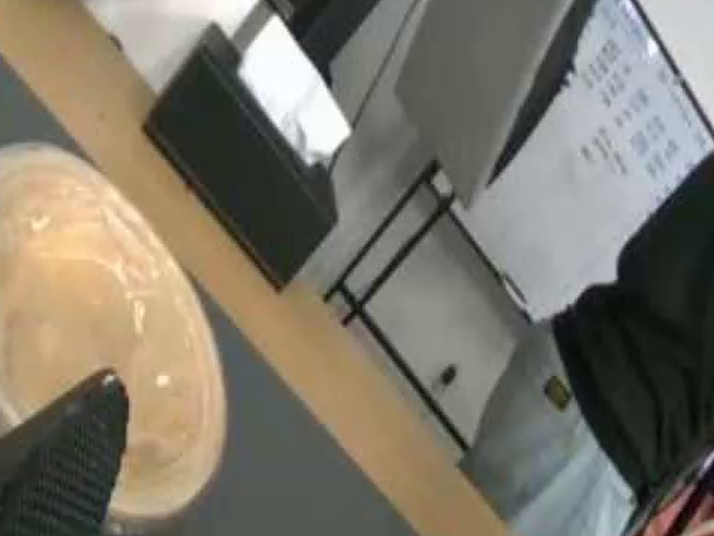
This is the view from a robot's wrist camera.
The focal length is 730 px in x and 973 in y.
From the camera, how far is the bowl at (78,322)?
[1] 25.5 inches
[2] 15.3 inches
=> 2
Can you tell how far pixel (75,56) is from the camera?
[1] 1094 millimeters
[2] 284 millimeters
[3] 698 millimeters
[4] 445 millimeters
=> 3
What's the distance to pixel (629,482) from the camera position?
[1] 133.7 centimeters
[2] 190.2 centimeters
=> 1
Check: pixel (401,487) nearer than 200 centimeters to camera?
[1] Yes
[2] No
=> 1
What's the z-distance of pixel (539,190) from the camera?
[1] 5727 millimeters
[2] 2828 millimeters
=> 2
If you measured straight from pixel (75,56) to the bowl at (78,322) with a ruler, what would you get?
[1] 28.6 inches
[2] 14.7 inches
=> 2
